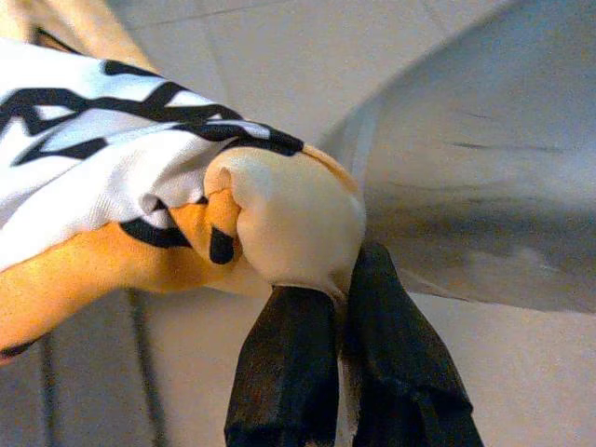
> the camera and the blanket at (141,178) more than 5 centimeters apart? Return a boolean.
true
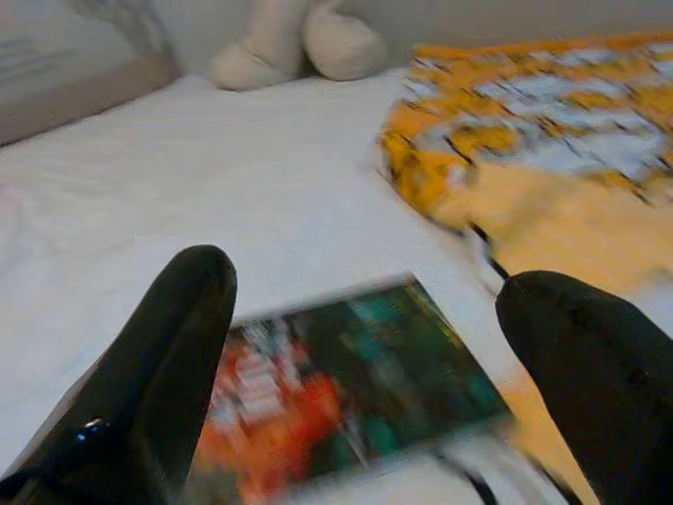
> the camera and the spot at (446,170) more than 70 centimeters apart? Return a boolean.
false
